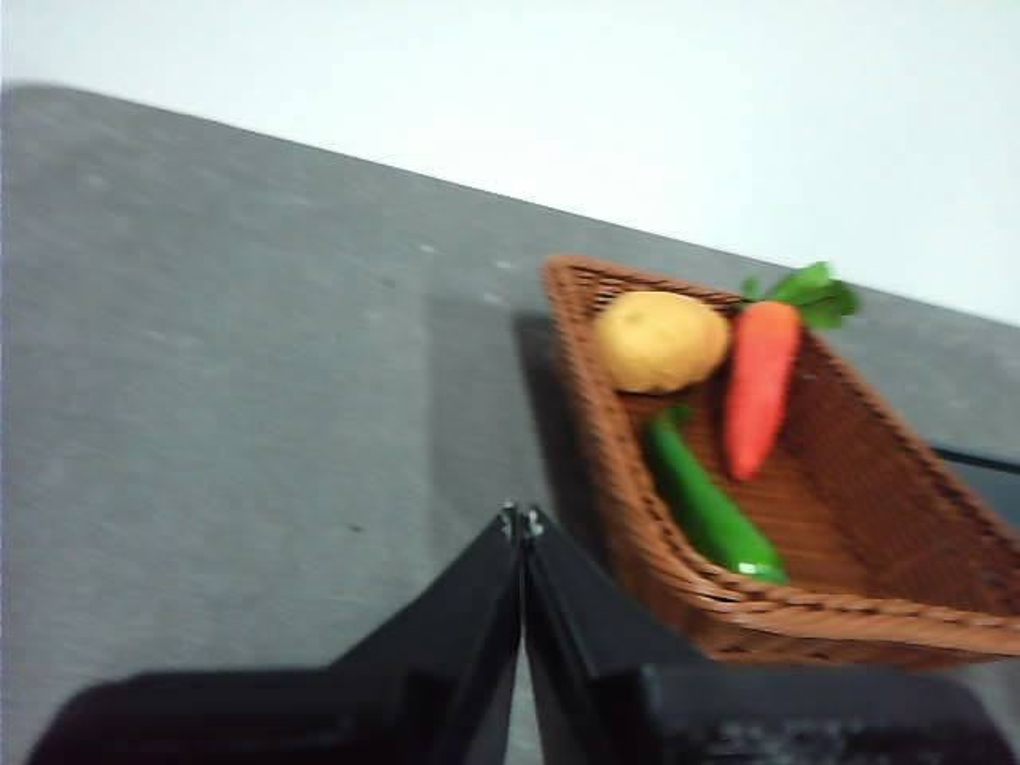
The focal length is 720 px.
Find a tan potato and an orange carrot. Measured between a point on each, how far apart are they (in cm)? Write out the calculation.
Tan potato: at (657, 338), depth ≈ 42.0 cm
Orange carrot: at (761, 384), depth ≈ 42.7 cm
Gap in the image plane ≈ 6.8 cm
Depth gap = 42.7 - 42.0 = 0.7 cm
Distance = √(gap in the image plane² + depth gap²) = √(6.8² + 0.7²) = 6.8 cm
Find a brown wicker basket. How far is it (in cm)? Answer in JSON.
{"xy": [941, 612], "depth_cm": 26.2}
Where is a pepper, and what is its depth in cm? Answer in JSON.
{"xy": [710, 504], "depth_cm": 31.9}
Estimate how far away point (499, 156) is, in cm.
73.1
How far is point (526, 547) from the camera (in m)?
0.11
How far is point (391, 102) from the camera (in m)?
0.69
